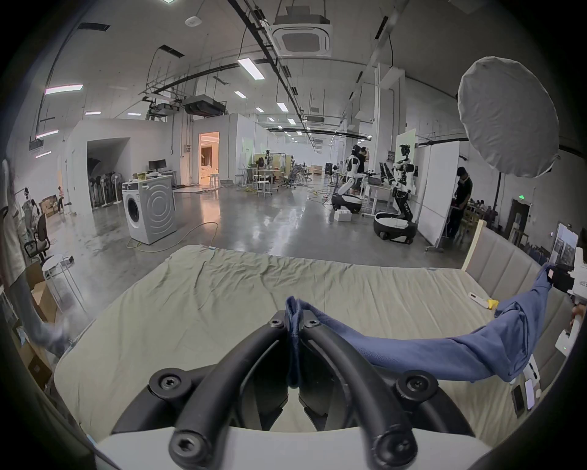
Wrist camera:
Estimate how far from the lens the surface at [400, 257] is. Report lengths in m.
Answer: around 2.061 m
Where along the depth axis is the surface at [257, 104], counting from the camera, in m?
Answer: around 5.893 m
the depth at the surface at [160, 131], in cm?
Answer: around 475.8 cm
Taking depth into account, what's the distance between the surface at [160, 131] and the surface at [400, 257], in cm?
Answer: around 851.8 cm
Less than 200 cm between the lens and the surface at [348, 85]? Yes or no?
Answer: no
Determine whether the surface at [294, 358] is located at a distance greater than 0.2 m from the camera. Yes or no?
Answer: no
